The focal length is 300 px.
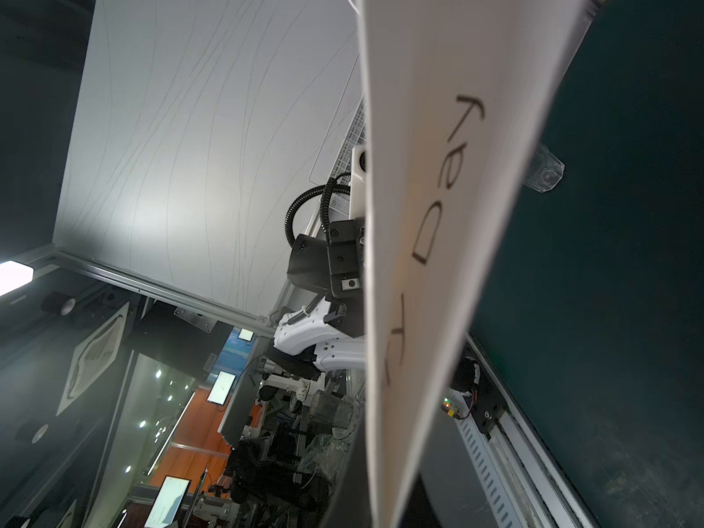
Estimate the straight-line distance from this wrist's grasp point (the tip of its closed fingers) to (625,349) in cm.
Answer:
41.7

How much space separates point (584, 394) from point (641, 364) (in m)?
0.076

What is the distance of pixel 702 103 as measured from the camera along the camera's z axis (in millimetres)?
355

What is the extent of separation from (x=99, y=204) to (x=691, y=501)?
3.493 feet

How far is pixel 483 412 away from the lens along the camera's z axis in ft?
1.658

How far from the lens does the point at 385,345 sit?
0.083m

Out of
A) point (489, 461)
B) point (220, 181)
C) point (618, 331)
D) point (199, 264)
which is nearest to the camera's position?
point (489, 461)

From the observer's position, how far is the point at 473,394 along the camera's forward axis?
531mm

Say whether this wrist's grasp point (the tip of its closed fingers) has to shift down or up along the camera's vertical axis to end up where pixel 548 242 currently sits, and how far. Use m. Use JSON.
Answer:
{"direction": "up", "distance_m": 0.086}

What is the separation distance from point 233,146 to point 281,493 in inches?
117.87

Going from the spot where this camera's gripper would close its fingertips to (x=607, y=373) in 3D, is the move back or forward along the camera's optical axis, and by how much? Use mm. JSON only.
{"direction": "forward", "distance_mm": 257}

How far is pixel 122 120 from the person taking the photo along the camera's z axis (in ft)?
2.209

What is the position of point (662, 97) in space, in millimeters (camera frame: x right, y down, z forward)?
(475, -238, 409)

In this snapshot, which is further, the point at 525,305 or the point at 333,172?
the point at 333,172

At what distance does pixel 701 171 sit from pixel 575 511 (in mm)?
418

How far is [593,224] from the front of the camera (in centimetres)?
44.3

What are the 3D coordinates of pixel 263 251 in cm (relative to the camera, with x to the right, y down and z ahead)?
(-22.2, -3.1, 78.3)

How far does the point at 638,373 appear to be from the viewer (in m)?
0.322

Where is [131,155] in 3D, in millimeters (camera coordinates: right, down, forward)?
(-484, -226, 697)

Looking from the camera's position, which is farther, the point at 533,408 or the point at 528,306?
the point at 528,306

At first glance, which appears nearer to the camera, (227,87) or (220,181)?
(227,87)

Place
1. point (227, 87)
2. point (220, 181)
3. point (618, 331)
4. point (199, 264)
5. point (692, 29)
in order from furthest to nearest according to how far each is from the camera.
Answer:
point (199, 264)
point (220, 181)
point (227, 87)
point (692, 29)
point (618, 331)

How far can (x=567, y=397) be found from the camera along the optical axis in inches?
15.28

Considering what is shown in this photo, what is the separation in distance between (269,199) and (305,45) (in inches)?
12.61

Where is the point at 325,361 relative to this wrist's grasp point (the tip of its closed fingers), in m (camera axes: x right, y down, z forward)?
(-0.054, 0.121, 0.468)

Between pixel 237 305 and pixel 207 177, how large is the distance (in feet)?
1.040

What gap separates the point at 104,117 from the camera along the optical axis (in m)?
0.671
